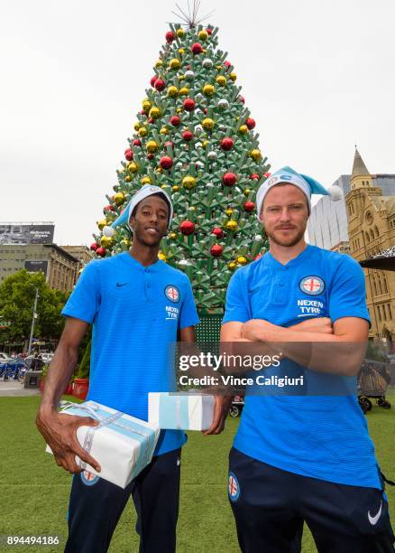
- Order the spot at [284, 341] and the spot at [101, 277] by distance to the camera: which is closest?
= spot at [284, 341]
- Order the spot at [239, 285] and the blue polo shirt seen at [305, 417] by distance to the camera: which is closest?
= blue polo shirt seen at [305, 417]
- Order the spot at [123, 303] and the wrapped gift box seen at [114, 441] by distance to the camera: which is closest?
= wrapped gift box seen at [114, 441]
- So how far is the wrapped gift box seen at [114, 441] from the spot at [101, 277], in m? A rough figure will do. Just the number.
= 0.7
- How far off is the blue polo shirt seen at [305, 417] from the spot at [123, 303], in m? A rough figure will do. Just the number.
= 0.7
